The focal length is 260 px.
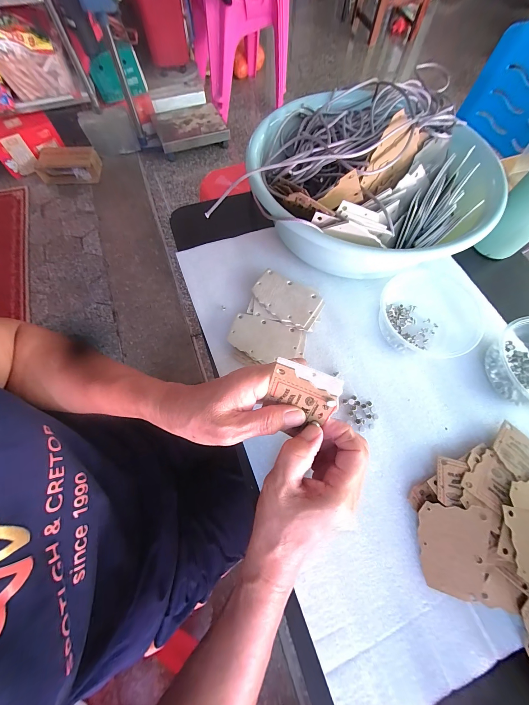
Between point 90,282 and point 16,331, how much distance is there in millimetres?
1166

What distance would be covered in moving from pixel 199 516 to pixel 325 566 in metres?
0.23

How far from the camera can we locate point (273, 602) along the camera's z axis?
19.3 centimetres

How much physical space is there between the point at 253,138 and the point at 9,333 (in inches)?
14.15

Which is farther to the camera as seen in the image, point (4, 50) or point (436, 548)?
point (4, 50)

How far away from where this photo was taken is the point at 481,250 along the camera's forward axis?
1.269ft

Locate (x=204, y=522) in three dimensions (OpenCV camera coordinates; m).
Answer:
(-0.091, 0.258, 0.393)

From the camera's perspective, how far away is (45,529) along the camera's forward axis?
0.20 metres

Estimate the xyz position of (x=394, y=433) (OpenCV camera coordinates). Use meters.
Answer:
(0.144, 0.090, 0.286)

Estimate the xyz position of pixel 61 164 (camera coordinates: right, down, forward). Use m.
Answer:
(-1.151, -1.066, 1.471)

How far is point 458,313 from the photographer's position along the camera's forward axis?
0.33 m

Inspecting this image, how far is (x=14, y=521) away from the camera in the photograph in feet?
0.57

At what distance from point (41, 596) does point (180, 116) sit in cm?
225.6

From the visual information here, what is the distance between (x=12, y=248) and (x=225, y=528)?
1.77m

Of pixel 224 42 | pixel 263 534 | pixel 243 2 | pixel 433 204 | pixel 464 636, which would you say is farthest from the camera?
pixel 224 42

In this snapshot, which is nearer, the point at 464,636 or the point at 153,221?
the point at 464,636

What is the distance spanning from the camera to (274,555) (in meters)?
0.19

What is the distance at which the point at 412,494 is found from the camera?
0.26m

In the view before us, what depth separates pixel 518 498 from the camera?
24.6 cm

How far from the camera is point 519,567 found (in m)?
0.23

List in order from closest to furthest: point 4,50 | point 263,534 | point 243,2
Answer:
point 263,534 → point 4,50 → point 243,2

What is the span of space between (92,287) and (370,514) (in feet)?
4.65

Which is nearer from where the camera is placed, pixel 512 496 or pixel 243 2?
pixel 512 496
